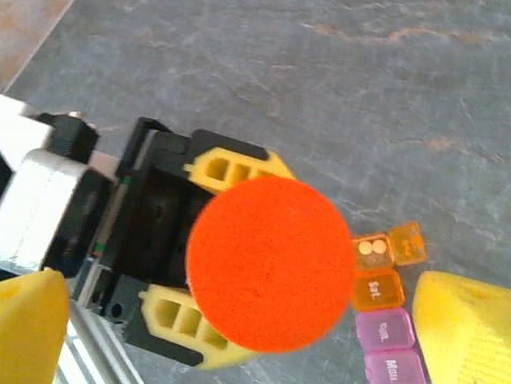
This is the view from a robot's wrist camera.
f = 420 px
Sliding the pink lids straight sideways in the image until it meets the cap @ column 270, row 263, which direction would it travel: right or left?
Left
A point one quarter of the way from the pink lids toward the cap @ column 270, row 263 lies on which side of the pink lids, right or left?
Left
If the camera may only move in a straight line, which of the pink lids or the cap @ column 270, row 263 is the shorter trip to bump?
The cap
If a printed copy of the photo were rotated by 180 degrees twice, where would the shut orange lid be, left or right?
Right
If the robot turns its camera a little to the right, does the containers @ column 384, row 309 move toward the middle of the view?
Yes
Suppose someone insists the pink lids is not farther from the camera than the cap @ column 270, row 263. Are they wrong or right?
Wrong
